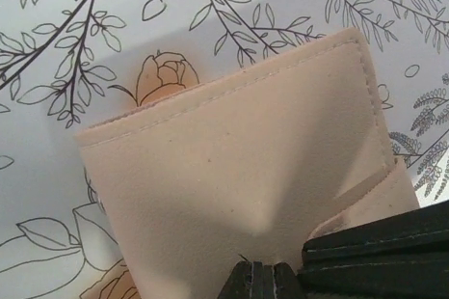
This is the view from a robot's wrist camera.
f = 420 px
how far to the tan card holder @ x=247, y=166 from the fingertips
0.028 m
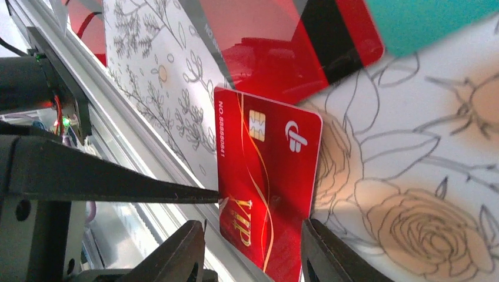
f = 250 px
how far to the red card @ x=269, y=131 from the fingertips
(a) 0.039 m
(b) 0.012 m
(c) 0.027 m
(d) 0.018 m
a
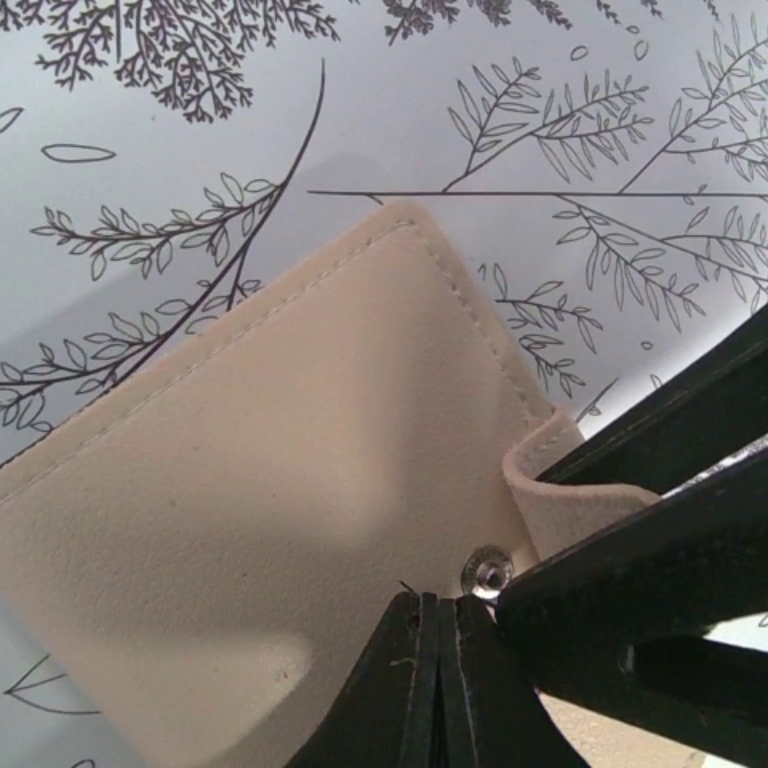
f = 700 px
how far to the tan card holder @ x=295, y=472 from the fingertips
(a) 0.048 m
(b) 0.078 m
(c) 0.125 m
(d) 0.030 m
d
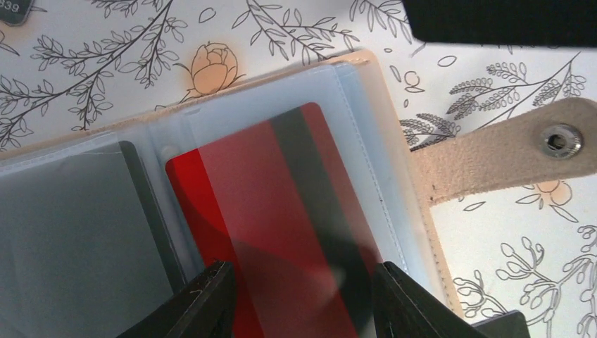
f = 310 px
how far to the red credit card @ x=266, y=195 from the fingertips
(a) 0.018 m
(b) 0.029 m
b
